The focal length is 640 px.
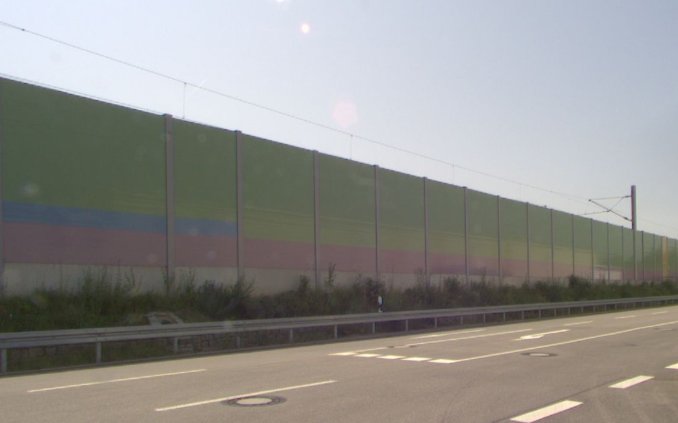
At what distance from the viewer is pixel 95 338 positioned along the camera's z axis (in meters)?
15.4

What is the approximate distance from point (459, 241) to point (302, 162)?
37.6 ft

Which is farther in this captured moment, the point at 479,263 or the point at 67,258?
the point at 479,263

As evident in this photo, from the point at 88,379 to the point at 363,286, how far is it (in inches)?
655

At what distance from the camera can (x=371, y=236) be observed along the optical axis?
28040 millimetres

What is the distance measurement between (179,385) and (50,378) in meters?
3.18

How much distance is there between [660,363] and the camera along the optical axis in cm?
1205

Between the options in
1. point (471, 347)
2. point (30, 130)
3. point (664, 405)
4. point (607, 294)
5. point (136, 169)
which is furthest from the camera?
point (607, 294)

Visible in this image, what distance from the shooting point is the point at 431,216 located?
104 feet

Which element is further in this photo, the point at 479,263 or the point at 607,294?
the point at 607,294

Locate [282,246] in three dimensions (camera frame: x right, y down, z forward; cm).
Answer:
(-205, 128, 2423)

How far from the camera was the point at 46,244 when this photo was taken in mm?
18207

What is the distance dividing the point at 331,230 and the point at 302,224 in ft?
5.17

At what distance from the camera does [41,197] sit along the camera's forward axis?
719 inches

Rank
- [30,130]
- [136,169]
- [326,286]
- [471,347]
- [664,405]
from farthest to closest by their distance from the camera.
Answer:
[326,286], [136,169], [30,130], [471,347], [664,405]

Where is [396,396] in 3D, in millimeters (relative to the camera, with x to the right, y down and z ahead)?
(788, 2430, 8503)

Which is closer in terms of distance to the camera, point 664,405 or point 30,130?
point 664,405

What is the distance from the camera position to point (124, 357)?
16.1m

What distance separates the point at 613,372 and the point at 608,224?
4332 centimetres

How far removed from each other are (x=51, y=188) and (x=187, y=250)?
4345 millimetres

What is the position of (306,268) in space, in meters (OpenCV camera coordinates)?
(-1.20, 2.11, 25.01)

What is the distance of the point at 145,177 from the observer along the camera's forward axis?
20.5 metres

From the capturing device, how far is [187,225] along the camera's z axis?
842 inches
